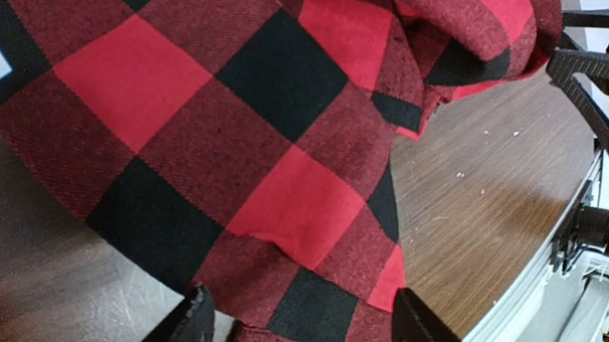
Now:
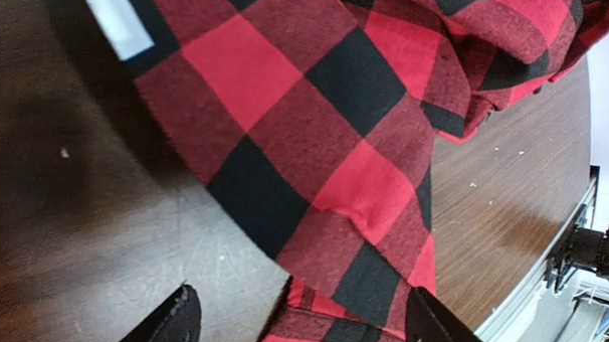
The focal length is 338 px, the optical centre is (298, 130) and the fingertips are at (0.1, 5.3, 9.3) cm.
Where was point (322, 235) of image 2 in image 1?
[239, 265]
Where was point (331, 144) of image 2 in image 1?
[251, 154]
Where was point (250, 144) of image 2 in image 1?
[142, 166]
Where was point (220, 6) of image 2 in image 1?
[111, 9]
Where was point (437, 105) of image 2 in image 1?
[393, 95]
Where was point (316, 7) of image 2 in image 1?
out of view
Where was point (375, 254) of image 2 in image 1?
[317, 279]
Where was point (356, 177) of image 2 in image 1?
[285, 191]
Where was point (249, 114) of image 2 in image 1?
[140, 131]
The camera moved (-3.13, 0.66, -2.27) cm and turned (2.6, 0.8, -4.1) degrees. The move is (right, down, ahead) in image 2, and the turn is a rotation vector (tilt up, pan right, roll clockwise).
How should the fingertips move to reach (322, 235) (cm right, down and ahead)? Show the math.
In image 1: (239, 265)
Lens distortion: small
Corrected for the turn = (239, 265) rotated by (-2.6, -0.8, 4.1) degrees = (223, 279)
Disparity in x = 223 - 322 = -99 px
Pixels from centre = 223 - 298 = -75 px
Depth = (focal length * move right - pixels from centre * move ahead) / disparity = (338 * (-3.13) - (-75) * (-2.27)) / (-99) = (-1057.94 - 170.25) / (-99) = -1228.19 / (-99) = 12.4 cm
Right of the camera = (x - centre x) * depth / focal length = (322 - 298) * 12.4 / 338 = 0.9 cm
Down from the camera = (y - centre y) * depth / focal length = (235 - 130) * 12.4 / 338 = 3.9 cm
Offset = (right, down, depth) - fingertips = (0.9, 3.9, 12.4) - (0.1, 5.3, 9.3) = (0.8, -1.4, 3.1) cm
Is that point where the fingertips would close? no
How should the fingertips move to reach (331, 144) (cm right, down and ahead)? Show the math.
In image 1: (251, 154)
Lens distortion: small
Corrected for the turn = (251, 154) rotated by (-2.6, -0.8, 4.1) degrees = (244, 166)
Disparity in x = 244 - 331 = -87 px
Pixels from centre = 244 - 298 = -54 px
Depth = (focal length * move right - pixels from centre * move ahead) / disparity = (338 * (-3.13) - (-54) * (-2.27)) / (-87) = (-1057.94 - 122.58) / (-87) = -1180.52 / (-87) = 13.6 cm
Right of the camera = (x - centre x) * depth / focal length = (331 - 298) * 13.6 / 338 = 1.3 cm
Down from the camera = (y - centre y) * depth / focal length = (144 - 130) * 13.6 / 338 = 0.6 cm
Offset = (right, down, depth) - fingertips = (1.3, 0.6, 13.6) - (0.1, 5.3, 9.3) = (1.2, -4.7, 4.3) cm
Is that point where the fingertips would close? no
